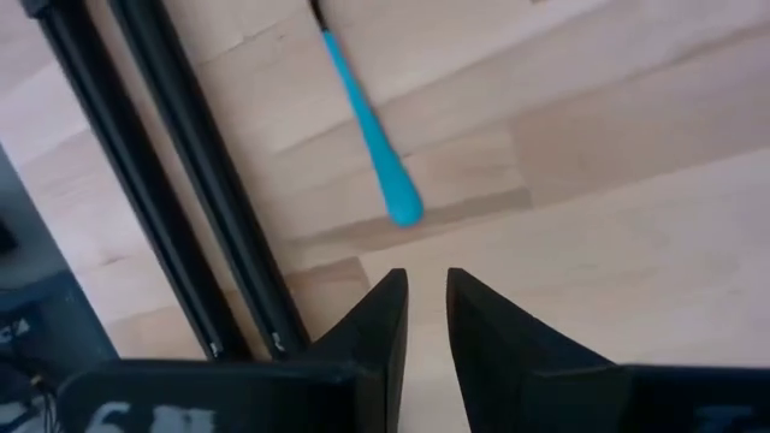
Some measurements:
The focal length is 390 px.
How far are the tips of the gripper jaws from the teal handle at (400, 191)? 0.113 metres
